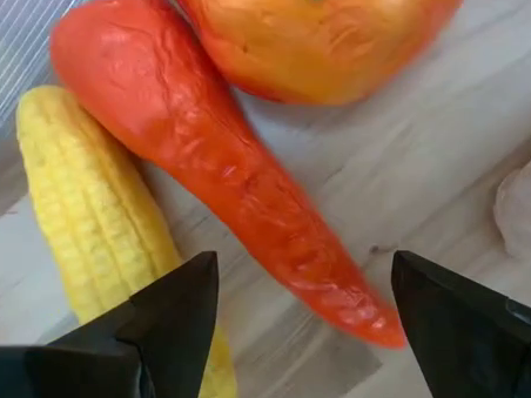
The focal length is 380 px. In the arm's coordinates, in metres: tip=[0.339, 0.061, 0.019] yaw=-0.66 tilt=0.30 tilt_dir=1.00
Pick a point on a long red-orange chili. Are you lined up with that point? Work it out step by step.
Long red-orange chili: at (220, 154)
Spot straight below the gripper: (304, 267)
Offset right in the image ≈ -0.024 m
Offset up in the image ≈ 0.034 m
Image right, in the arm's axes = (cos(yaw), sin(yaw)) = (cos(-0.66), sin(-0.66)) = (0.790, -0.613)
Image up, in the arm's axes = (-sin(yaw), cos(yaw)) = (0.613, 0.790)
Move = offset right × image right + offset up × image up = -0.024 × (0.790, -0.613) + 0.034 × (0.613, 0.790) = (0.002, 0.042) m
Target = tip + move = (0.339, 0.061) + (0.002, 0.042) = (0.341, 0.103) m
Length of the move = √(0.002² + 0.042²) = 0.042 m
Lined up (within 0.02 m)? 0.042 ≥ 0.02, so no
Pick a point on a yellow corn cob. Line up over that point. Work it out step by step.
Yellow corn cob: at (102, 213)
Spot straight below the gripper: (304, 267)
Offset right in the image ≈ -0.058 m
Offset up in the image ≈ 0.017 m
Image right, in the arm's axes = (cos(yaw), sin(yaw)) = (cos(-0.66), sin(-0.66)) = (0.790, -0.613)
Image up, in the arm's axes = (-sin(yaw), cos(yaw)) = (0.613, 0.790)
Move = offset right × image right + offset up × image up = -0.058 × (0.790, -0.613) + 0.017 × (0.613, 0.790) = (-0.035, 0.049) m
Target = tip + move = (0.339, 0.061) + (-0.035, 0.049) = (0.304, 0.110) m
Length of the move = √((-0.035)² + 0.049²) = 0.060 m
Lined up before the move (within 0.02 m)? 0.060 ≥ 0.02, so no
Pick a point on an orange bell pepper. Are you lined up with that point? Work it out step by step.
Orange bell pepper: at (315, 36)
Spot straight below the gripper: (304, 267)
Offset right in the image ≈ 0.001 m
Offset up in the image ≈ 0.056 m
Image right, in the arm's axes = (cos(yaw), sin(yaw)) = (cos(-0.66), sin(-0.66)) = (0.790, -0.613)
Image up, in the arm's axes = (-sin(yaw), cos(yaw)) = (0.613, 0.790)
Move = offset right × image right + offset up × image up = 0.001 × (0.790, -0.613) + 0.056 × (0.613, 0.790) = (0.035, 0.044) m
Target = tip + move = (0.339, 0.061) + (0.035, 0.044) = (0.374, 0.105) m
Length of the move = √(0.035² + 0.044²) = 0.056 m
Lined up (within 0.02 m)? 0.056 ≥ 0.02, so no
